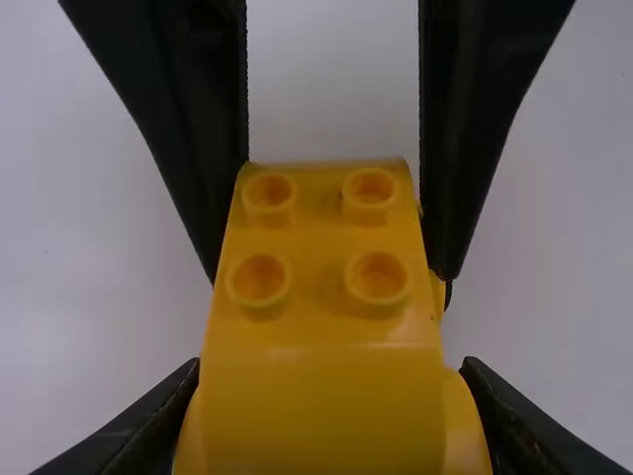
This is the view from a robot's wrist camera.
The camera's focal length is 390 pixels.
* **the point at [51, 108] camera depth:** 19.2 cm.
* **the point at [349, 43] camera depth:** 21.1 cm.
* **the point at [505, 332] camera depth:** 11.0 cm.
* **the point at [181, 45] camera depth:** 6.1 cm.
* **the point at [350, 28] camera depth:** 22.0 cm.
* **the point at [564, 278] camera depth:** 11.9 cm.
